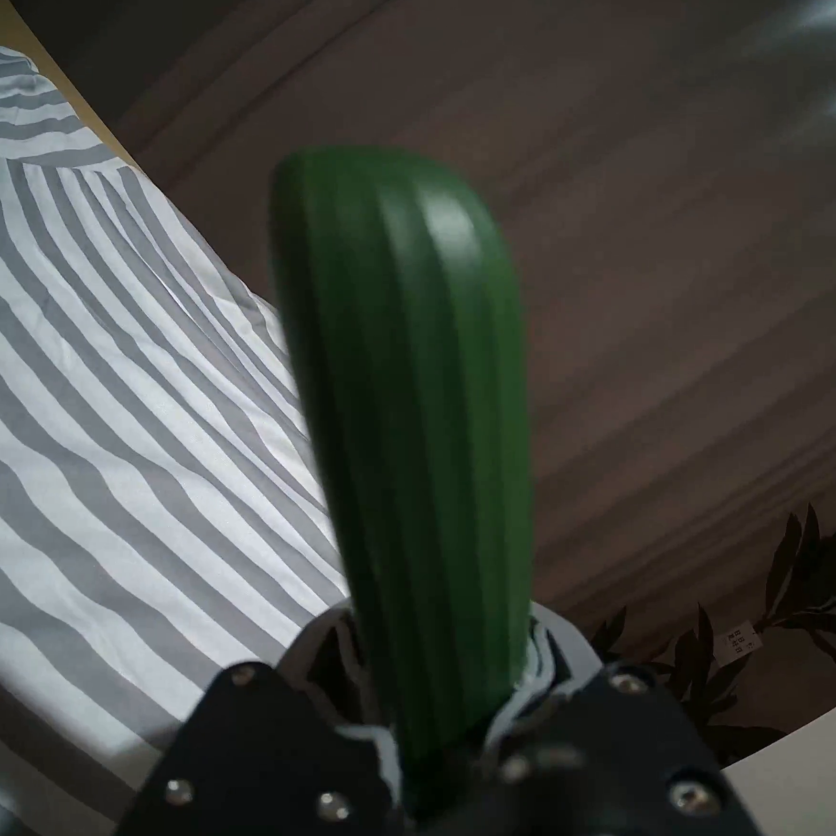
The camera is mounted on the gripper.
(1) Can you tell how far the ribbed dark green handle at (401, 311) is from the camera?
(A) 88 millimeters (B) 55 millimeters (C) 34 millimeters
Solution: (B)
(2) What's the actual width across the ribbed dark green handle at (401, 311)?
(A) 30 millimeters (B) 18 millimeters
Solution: (A)
